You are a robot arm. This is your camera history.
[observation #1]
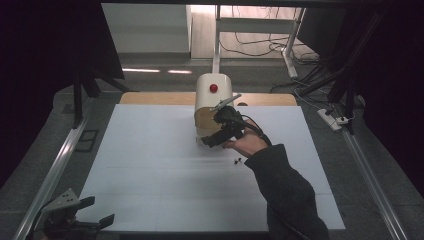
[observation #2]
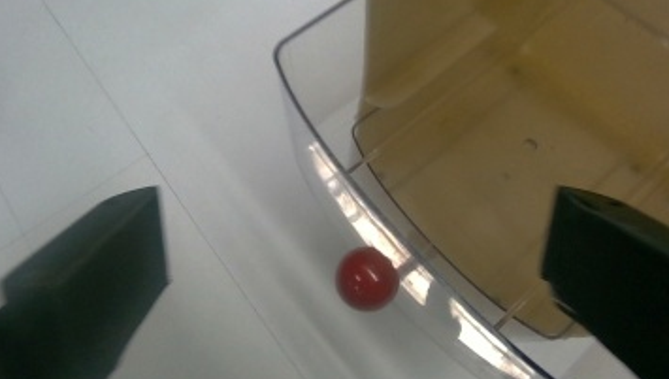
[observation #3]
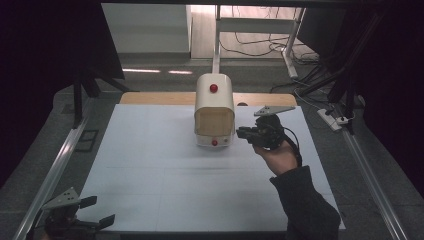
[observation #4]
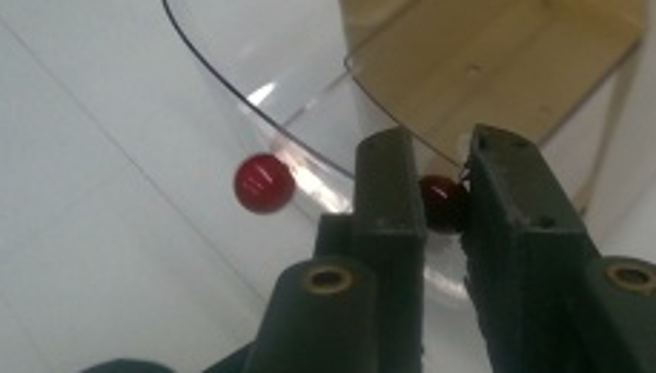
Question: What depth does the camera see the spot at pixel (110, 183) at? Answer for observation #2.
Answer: The camera is 27 centimetres from the spot at pixel (110, 183).

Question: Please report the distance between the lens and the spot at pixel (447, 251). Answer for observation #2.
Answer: The depth is 24 centimetres.

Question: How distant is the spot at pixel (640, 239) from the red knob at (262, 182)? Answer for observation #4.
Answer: ~20 centimetres

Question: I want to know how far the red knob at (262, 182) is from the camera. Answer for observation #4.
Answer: Roughly 17 centimetres.

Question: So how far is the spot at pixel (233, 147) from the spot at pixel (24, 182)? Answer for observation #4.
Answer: 12 centimetres or so.

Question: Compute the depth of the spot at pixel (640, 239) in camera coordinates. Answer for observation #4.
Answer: Estimated at 29 centimetres.

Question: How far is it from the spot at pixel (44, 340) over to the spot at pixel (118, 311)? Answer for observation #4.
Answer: 4 centimetres

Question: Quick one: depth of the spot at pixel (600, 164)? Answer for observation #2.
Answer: 26 centimetres.

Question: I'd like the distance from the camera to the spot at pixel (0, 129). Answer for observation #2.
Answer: It's 28 centimetres away.

